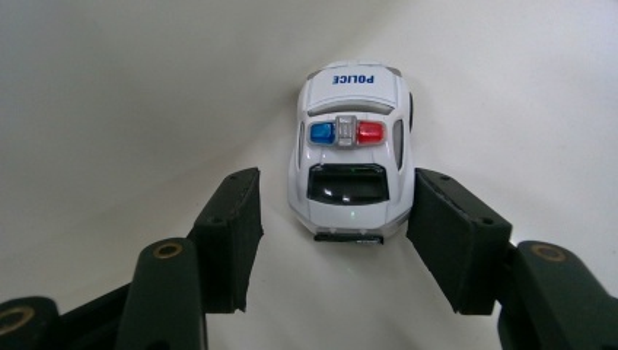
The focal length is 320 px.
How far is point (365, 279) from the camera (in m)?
0.121
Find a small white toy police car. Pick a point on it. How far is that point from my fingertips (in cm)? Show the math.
Where the fingertips would meet: at (333, 193), depth ≈ 11.2 cm
Small white toy police car: at (350, 172), depth ≈ 9.2 cm
Forward = object depth − fingertip depth = 9.2 − 11.2 = -2.0 cm
Right of the fingertips ≈ 0.3 cm
Down from the fingertips ≈ -0.7 cm
Total distance = √(forward² + right² + down²) = √((-2.0)² + 0.3² + (-0.7)²) = 2.1 cm
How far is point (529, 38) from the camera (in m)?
0.127
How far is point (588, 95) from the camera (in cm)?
12.0
